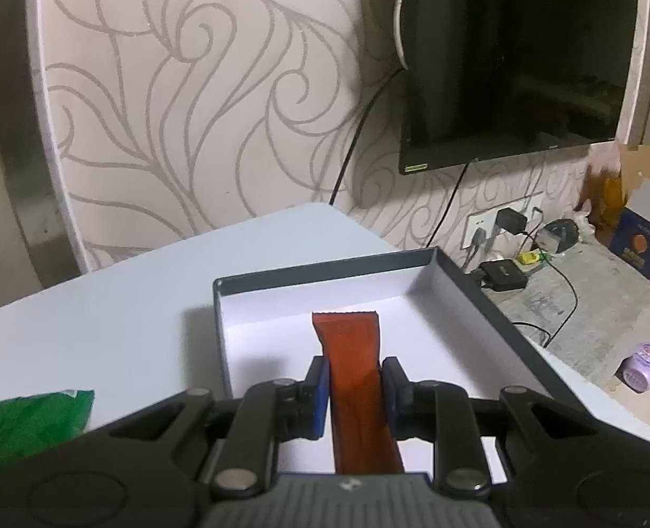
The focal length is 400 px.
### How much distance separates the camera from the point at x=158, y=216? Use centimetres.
approx. 47.2 centimetres

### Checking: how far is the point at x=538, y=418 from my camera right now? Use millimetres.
approx. 75 millimetres

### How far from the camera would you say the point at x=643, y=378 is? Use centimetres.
approx. 111.0 centimetres

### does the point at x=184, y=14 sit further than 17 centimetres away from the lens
yes

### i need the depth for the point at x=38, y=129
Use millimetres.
approx. 290 millimetres

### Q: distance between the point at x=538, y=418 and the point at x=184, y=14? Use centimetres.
approx. 47.8 centimetres

